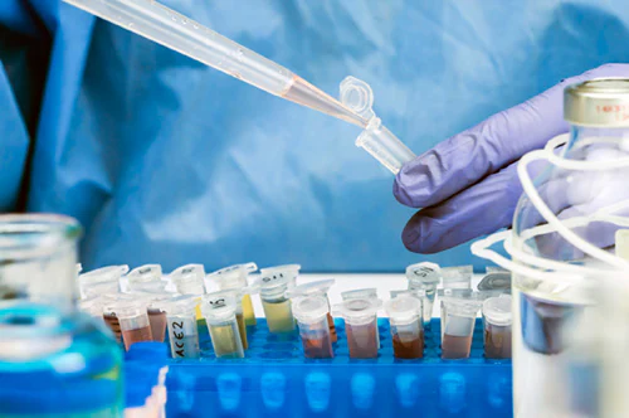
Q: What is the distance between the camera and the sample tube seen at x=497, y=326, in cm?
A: Roughly 38.3cm
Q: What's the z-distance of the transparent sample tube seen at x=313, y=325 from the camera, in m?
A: Roughly 0.392m
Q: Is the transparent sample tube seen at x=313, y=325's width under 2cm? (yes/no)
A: Yes
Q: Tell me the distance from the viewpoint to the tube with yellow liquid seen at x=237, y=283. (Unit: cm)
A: Roughly 43.2cm
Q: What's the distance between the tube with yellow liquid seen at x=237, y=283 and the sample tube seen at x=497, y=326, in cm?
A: Roughly 10.2cm
